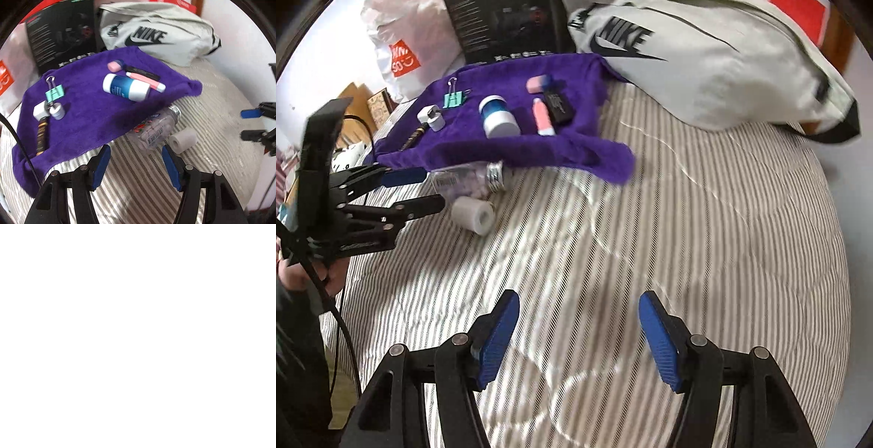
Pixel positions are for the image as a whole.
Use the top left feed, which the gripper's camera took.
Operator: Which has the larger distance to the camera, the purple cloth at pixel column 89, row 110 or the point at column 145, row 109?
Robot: The purple cloth at pixel column 89, row 110.
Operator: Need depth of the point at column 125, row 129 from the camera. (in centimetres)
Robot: About 14.8 cm.
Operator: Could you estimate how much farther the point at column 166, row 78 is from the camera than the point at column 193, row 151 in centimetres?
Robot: About 6.9 cm.
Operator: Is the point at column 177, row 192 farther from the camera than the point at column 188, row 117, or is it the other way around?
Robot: The point at column 188, row 117.
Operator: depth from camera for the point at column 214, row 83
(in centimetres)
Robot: About 26.3 cm.
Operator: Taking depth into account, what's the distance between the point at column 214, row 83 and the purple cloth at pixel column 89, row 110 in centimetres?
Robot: About 36.4 cm.
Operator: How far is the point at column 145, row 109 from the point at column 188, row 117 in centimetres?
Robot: About 9.0 cm.
